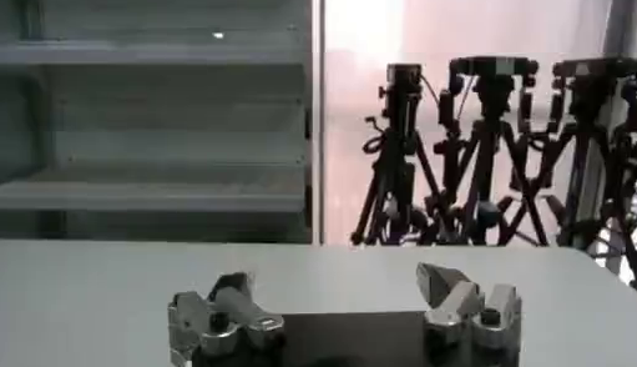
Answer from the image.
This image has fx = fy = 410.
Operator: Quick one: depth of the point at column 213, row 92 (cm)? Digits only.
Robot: 135.1
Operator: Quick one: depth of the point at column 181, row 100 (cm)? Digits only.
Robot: 136.2
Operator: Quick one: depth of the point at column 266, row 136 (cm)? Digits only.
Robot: 137.3
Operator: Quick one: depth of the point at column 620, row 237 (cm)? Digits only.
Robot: 108.8
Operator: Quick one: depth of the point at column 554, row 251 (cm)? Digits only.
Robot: 57.4
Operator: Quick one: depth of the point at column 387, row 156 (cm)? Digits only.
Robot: 111.9
